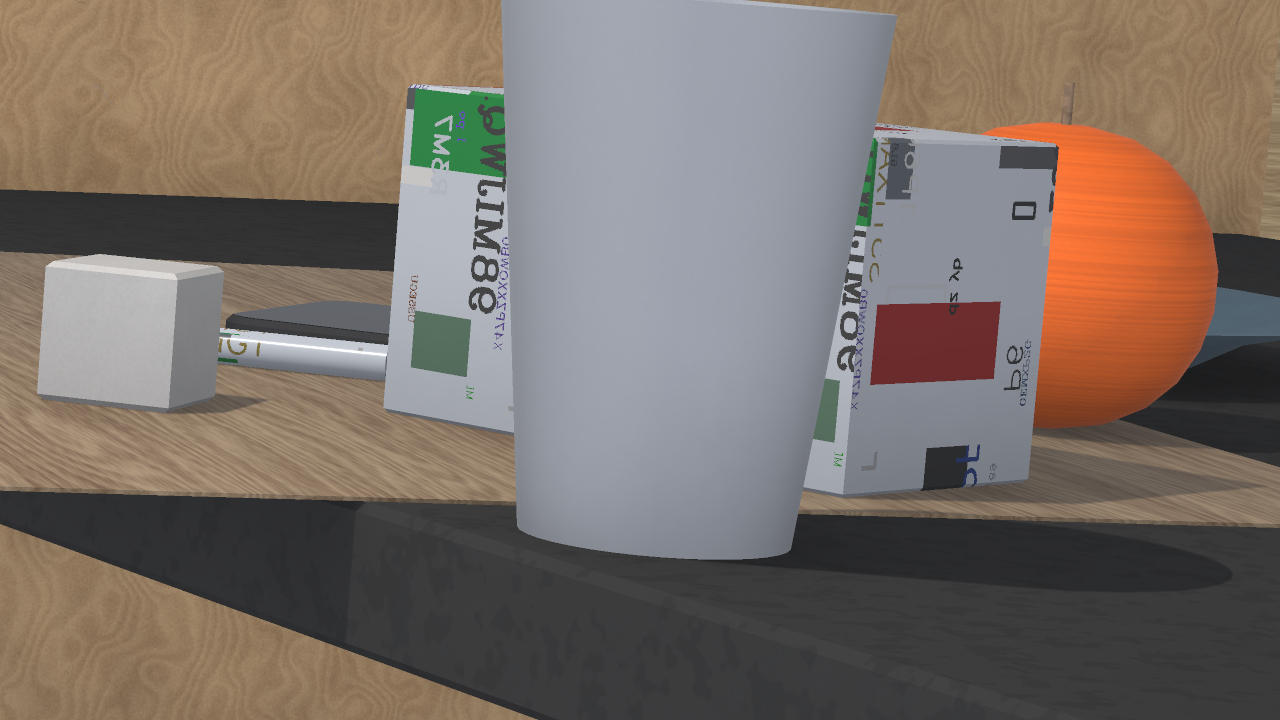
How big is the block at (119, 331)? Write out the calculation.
Real size ≈ 4.0 cm
Endpoints: (42, 326), (218, 339)
Size in pixels = √((218 − 42)² + (339 − 326)²) = 176 px
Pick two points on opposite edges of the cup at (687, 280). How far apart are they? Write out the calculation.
Real size ≈ 6.1 cm
Endpoints: (510, 280), (844, 280)
Size in pixels = 844 − 510 = 334 px
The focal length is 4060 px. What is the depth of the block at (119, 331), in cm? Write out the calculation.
Distance = focal length × real size ÷ size in pixels = 4060 × 4.0 ÷ 176 = 92.3 cm
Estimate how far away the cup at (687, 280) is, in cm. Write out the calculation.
Distance = focal length × real size ÷ size in pixels = 4060 × 6.1 ÷ 334 = 74.1 cm
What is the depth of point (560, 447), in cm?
73.1
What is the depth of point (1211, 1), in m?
1.83
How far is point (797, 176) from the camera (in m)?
0.72
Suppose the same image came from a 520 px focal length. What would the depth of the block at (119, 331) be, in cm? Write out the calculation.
Distance = focal length × real size ÷ size in pixels = 520 × 4.0 ÷ 176 = 11.8 cm
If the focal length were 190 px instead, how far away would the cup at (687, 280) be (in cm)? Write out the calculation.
Distance = focal length × real size ÷ size in pixels = 190 × 6.1 ÷ 334 = 3.5 cm
